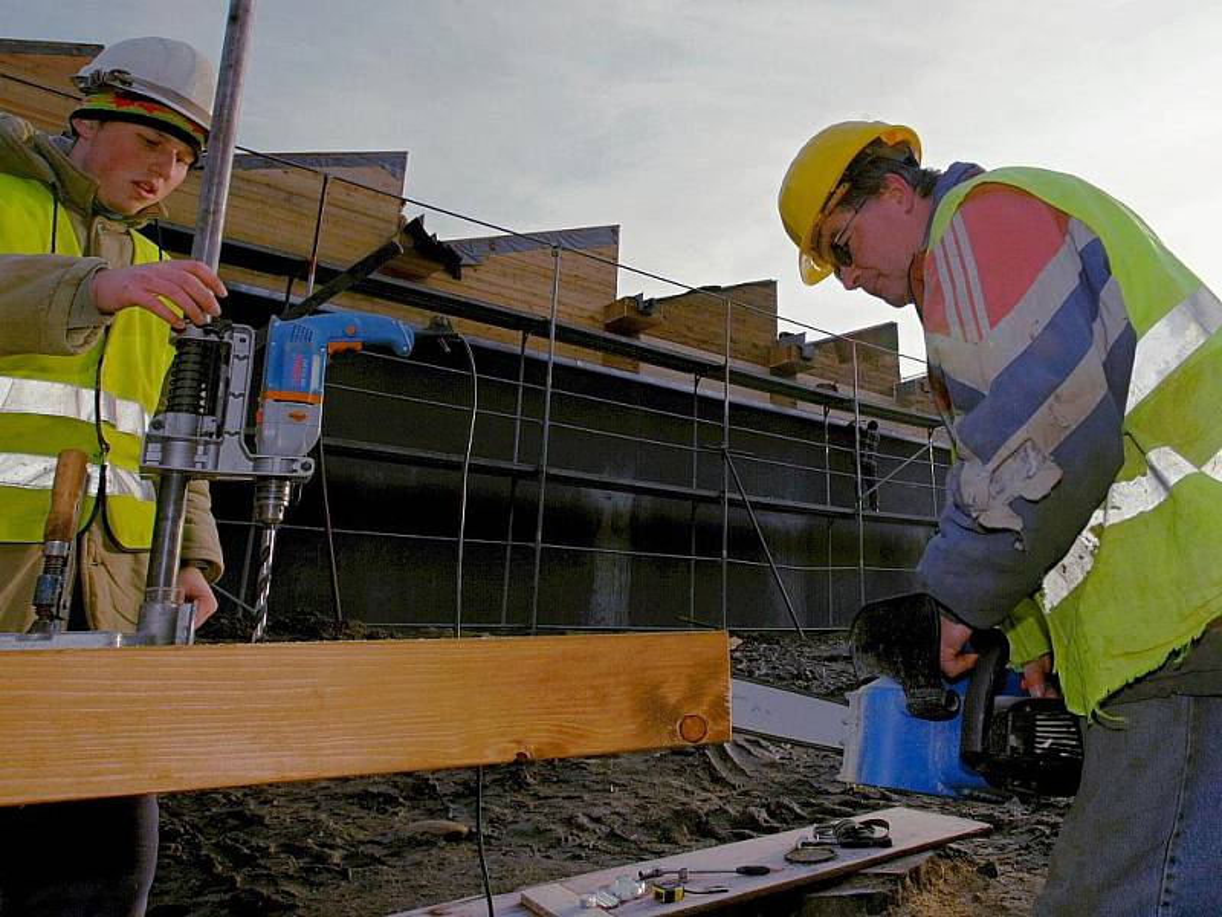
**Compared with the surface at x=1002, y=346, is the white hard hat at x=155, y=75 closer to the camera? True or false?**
False

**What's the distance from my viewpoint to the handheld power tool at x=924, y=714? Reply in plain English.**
Around 4.6 ft.

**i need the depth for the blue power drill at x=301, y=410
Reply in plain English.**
4.2 ft from the camera.

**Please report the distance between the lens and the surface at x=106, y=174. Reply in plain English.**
Estimated at 5.1 ft.

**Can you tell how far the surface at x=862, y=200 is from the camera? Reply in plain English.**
Approximately 5.5 ft.

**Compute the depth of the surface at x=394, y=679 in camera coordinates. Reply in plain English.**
Estimated at 2.9 ft.

